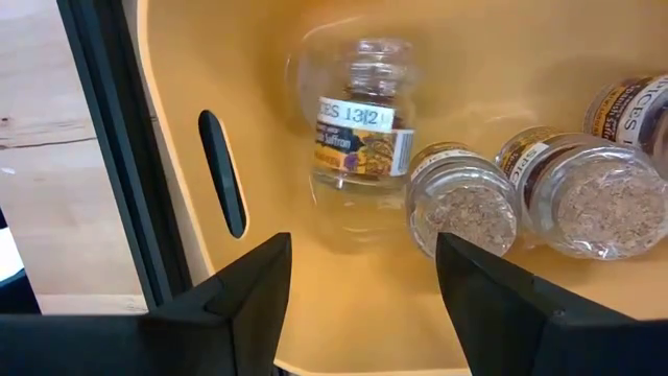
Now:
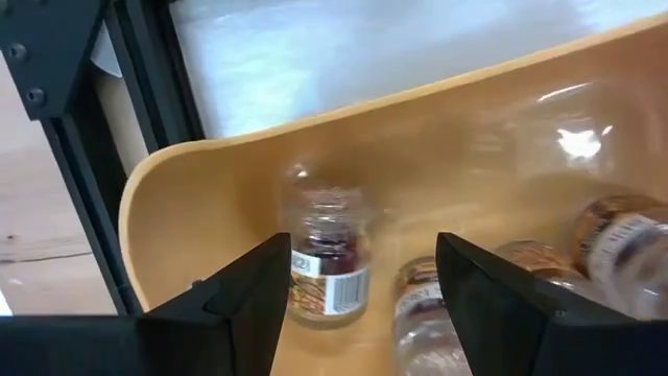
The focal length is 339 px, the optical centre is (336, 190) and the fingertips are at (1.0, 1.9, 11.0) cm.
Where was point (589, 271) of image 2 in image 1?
[616, 136]
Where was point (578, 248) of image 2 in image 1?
[606, 118]
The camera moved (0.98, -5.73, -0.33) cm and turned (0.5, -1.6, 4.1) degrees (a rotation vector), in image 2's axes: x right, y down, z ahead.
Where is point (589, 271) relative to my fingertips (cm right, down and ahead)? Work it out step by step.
Same point in image 1: (616, 136)
Lens distortion: small
Without the rotation = (616, 136) rotated by (-0.5, 1.6, -4.1) degrees = (627, 117)
Shift in y = 117 - 271 = -154 px
Pixels from centre = 117 - 190 = -73 px
Depth = (focal length * move down - pixels from centre * move ahead) / shift = (339 * (-5.73) - (-73) * (-0.33)) / (-154) = (-1942.47 - 24.09) / (-154) = -1966.56 / (-154) = 12.8 cm
Right of the camera = (x - centre x) * depth / focal length = (589 - 336) * 12.8 / 339 = 9.6 cm
Down from the camera = (y - centre y) * depth / focal length = (271 - 190) * 12.8 / 339 = 3.1 cm
From the fingertips = (right, down, depth) - fingertips = (9.6, 3.1, 12.8) - (1.0, 1.9, 11.0) = (8.6, 1.2, 1.8) cm
Between the fingers? no
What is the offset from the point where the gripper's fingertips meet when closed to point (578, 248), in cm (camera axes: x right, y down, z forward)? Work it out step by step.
Same point in image 1: (606, 118)
Lens distortion: small
Without the rotation = (606, 118) rotated by (-0.5, 1.6, -4.1) degrees = (615, 100)
Shift in y = 100 - 248 = -148 px
Pixels from centre = 100 - 190 = -90 px
Depth = (focal length * move down - pixels from centre * move ahead) / shift = (339 * (-5.73) - (-90) * (-0.33)) / (-148) = (-1942.47 - 29.7) / (-148) = -1972.17 / (-148) = 13.3 cm
Right of the camera = (x - centre x) * depth / focal length = (578 - 336) * 13.3 / 339 = 9.5 cm
Down from the camera = (y - centre y) * depth / focal length = (248 - 190) * 13.3 / 339 = 2.3 cm
From the fingertips = (right, down, depth) - fingertips = (9.5, 2.3, 13.3) - (1.0, 1.9, 11.0) = (8.5, 0.4, 2.3) cm
Between the fingers? no
